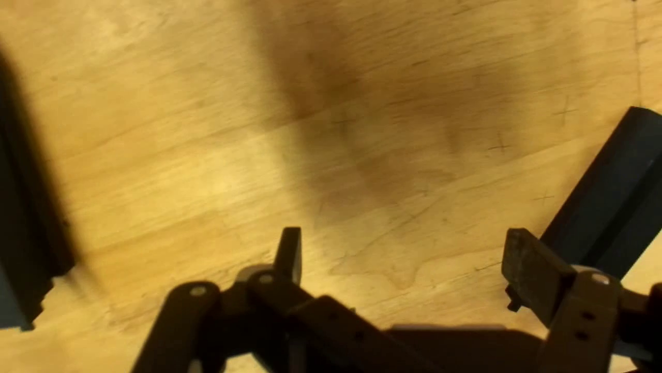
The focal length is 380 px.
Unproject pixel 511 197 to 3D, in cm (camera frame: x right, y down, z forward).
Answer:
(12.4, 0.6, 26.2)

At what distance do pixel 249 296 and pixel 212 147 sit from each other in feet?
0.507

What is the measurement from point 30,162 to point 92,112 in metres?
0.054

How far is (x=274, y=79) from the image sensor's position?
0.229m

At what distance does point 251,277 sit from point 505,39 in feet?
0.670

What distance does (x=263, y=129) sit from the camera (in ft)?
0.788

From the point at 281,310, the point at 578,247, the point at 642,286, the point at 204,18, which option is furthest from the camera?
the point at 642,286

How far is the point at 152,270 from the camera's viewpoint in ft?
0.895

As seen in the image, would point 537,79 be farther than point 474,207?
No

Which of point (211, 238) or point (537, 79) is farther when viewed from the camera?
point (211, 238)

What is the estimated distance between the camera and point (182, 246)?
0.876ft

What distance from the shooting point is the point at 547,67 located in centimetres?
23.2

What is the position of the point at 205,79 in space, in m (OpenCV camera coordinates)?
(-0.077, -0.066, 0.229)

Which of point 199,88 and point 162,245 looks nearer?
point 199,88

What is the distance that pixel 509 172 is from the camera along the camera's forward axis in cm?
25.6

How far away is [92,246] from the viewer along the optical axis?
0.265 meters

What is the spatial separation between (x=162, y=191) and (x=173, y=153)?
28 millimetres

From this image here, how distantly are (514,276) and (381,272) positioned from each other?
136mm

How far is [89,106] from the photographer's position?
233 millimetres

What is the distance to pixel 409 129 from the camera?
0.243 m

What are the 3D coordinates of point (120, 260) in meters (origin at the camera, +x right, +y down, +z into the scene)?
(-0.150, 0.051, 0.270)

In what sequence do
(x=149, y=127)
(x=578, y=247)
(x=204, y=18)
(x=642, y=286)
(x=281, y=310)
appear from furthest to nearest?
(x=642, y=286) > (x=578, y=247) > (x=149, y=127) > (x=204, y=18) > (x=281, y=310)

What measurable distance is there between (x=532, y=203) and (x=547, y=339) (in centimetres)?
20.6
